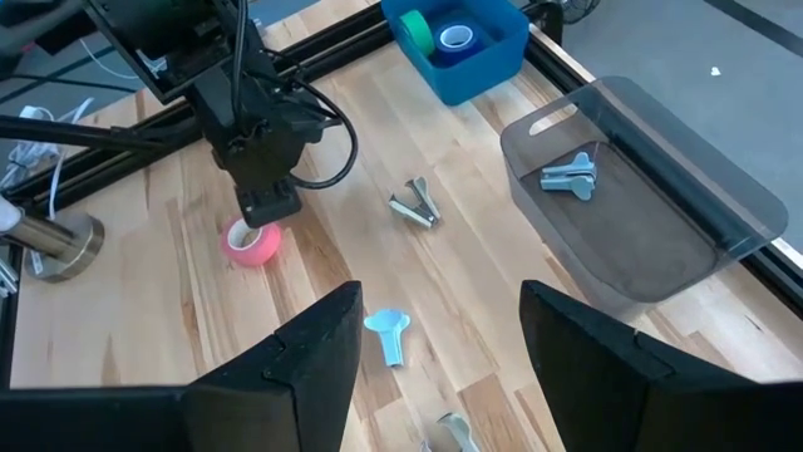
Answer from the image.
> gripper pushed 60 centimeters where it points... still short of the grey bin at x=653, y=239? Return JSON.
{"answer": false}
> Can you confirm the grey bin lies to the right of the end effector? Return JSON.
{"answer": true}
